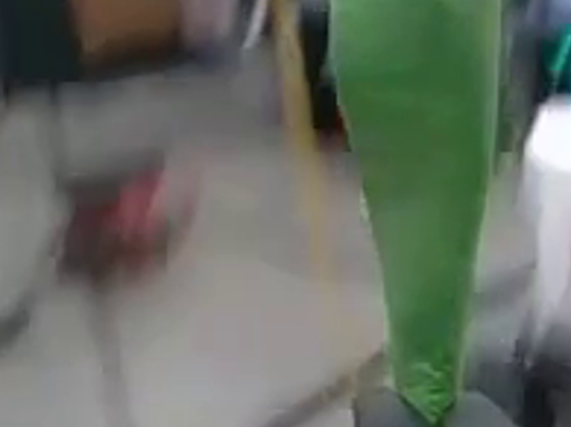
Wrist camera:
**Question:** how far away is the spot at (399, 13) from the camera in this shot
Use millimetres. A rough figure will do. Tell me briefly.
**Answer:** Close to 104 millimetres.

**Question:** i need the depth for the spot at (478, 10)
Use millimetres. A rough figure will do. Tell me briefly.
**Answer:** I'd estimate 104 millimetres.

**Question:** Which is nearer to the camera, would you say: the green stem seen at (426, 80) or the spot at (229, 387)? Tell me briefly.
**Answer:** It's the green stem seen at (426, 80).

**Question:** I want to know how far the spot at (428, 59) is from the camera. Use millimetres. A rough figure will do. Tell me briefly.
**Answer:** Looks like 104 millimetres.

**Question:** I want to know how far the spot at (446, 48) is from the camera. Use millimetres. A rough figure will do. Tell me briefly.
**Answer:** The depth is 104 millimetres.

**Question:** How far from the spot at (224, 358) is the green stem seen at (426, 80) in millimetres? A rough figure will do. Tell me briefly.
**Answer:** I'd say 2656 millimetres.

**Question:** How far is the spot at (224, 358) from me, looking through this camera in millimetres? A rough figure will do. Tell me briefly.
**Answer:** The depth is 2718 millimetres.

